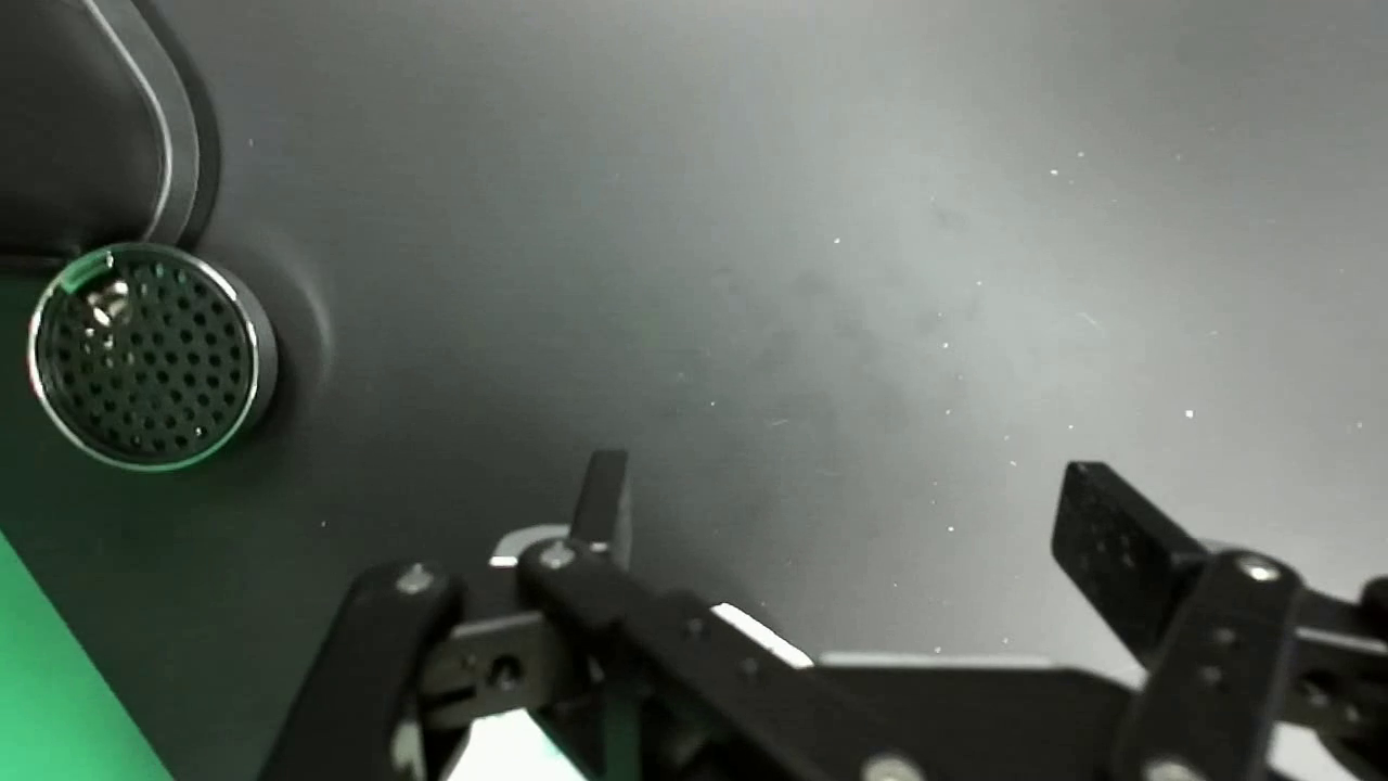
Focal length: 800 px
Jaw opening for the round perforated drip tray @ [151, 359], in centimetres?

9.4 centimetres

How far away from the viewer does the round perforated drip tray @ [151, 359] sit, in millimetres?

318 millimetres

